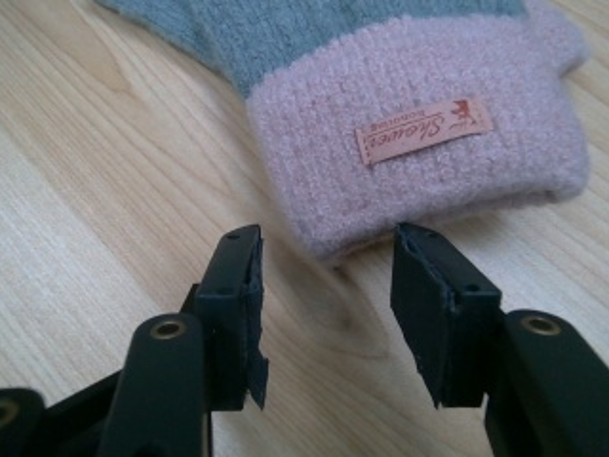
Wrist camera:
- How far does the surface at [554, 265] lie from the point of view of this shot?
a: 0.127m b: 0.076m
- a
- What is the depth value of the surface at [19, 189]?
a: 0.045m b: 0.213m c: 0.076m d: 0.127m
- d
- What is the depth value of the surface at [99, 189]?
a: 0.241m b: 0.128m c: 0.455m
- b
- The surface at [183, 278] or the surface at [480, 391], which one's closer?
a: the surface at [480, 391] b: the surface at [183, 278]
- a
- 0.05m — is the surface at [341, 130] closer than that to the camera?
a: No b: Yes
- a
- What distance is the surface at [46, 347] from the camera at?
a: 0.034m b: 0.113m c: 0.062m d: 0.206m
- b
